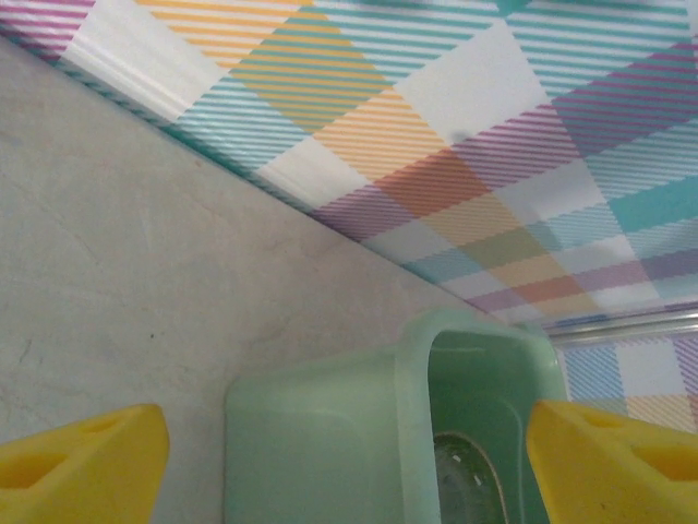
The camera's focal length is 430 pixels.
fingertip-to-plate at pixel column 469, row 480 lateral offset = Right by 12.2 cm.
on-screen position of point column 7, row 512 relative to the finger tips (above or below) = Below.
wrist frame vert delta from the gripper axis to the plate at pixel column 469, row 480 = Down by 29.5 cm.
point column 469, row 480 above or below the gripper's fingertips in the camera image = Below.
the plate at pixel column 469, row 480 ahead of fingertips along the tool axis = 20.8 cm.
